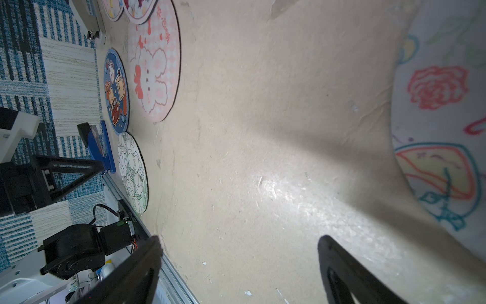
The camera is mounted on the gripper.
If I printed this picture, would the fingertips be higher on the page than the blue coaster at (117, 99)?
no
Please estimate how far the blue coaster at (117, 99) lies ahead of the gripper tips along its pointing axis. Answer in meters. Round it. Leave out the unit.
0.34
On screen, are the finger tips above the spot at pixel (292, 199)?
no
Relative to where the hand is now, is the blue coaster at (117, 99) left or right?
left
